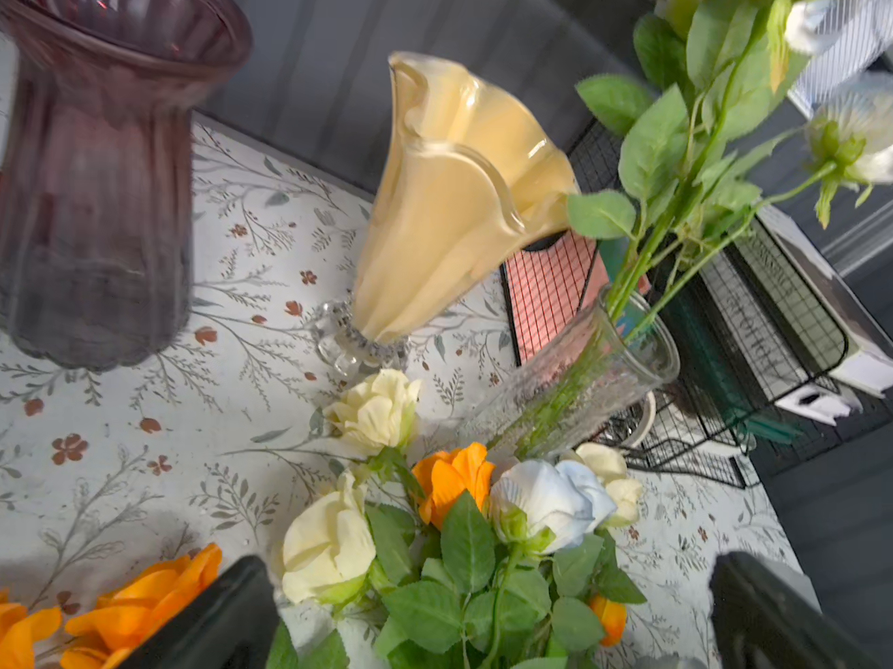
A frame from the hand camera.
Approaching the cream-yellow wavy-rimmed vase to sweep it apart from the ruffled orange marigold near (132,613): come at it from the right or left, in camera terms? left
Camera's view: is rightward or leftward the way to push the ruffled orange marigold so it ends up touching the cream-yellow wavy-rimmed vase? rightward
